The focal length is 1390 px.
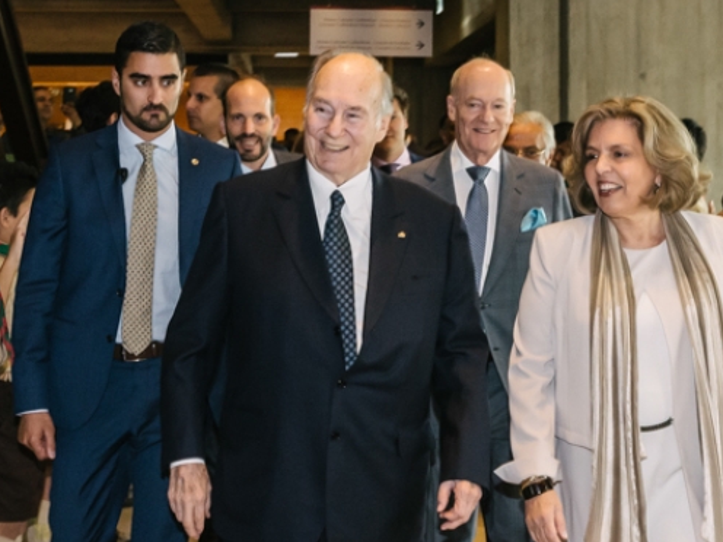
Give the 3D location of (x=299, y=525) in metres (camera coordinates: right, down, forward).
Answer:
(-0.13, 0.54, 2.95)

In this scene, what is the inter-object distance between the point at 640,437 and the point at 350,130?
0.94m

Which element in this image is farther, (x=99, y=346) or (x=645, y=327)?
(x=99, y=346)

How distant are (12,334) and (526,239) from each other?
1.59 meters

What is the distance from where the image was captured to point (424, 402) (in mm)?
3115

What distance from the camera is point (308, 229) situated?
306 cm

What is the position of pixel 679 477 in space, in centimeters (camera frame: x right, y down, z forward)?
(72, 46, 312)

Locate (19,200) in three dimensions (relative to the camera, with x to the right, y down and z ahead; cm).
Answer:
(-113, -23, 463)

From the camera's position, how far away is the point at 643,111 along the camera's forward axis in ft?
10.4

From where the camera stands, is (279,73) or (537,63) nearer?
(537,63)

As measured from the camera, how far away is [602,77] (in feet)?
36.4

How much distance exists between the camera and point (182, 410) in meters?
3.03

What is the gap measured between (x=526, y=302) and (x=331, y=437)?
2.08ft

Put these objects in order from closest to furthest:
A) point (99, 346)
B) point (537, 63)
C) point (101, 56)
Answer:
point (99, 346)
point (537, 63)
point (101, 56)

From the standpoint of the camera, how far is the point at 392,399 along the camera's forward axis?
9.96 feet

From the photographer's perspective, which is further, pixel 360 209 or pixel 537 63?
pixel 537 63

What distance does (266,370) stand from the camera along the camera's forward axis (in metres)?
3.02

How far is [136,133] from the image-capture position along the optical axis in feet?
12.5

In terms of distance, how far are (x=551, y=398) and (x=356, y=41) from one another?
898 cm

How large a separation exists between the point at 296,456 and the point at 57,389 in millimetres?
1007

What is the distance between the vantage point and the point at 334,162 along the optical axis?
10.1 feet

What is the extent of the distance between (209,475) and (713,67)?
870 cm

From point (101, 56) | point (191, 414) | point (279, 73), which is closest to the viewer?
point (191, 414)
